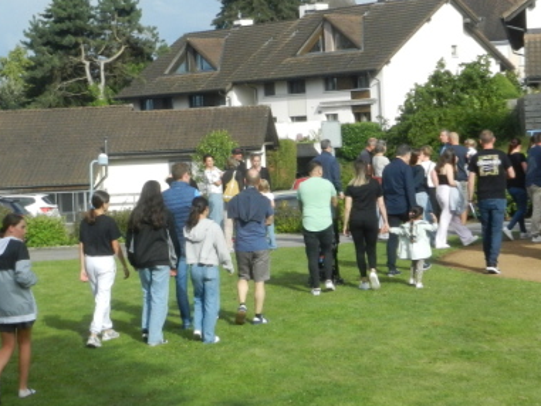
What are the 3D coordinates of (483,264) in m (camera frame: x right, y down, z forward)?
(3.32, 0.96, 19.44)

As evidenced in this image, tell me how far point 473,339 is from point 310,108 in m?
57.7

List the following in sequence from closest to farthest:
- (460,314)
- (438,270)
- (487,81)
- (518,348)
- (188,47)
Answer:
(518,348), (460,314), (438,270), (487,81), (188,47)

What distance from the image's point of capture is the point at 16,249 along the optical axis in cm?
1168

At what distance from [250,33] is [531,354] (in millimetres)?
66622

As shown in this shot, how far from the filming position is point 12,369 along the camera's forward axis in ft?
44.2

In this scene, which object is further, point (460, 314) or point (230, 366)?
point (460, 314)

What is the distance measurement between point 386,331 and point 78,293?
24.8 ft

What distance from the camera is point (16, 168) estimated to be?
56212 millimetres

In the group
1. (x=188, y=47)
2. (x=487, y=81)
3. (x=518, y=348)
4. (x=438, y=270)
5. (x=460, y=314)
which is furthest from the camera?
(x=188, y=47)

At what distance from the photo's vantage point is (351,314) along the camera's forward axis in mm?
15360

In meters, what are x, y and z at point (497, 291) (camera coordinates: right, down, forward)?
(2.99, 1.17, 16.46)

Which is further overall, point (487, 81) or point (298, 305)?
point (487, 81)

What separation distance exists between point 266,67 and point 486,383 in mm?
62424

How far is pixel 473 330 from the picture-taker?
13.7 meters

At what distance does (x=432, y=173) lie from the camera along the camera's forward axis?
21.5 m

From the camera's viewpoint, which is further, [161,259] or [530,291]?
[530,291]

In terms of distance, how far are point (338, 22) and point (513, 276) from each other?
178 feet

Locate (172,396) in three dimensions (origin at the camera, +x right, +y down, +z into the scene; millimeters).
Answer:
(-897, 1770, 11466)

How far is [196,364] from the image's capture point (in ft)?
42.4

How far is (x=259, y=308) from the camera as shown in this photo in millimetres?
14979

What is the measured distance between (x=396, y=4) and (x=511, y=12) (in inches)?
1004

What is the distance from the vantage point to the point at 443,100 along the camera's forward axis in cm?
5198
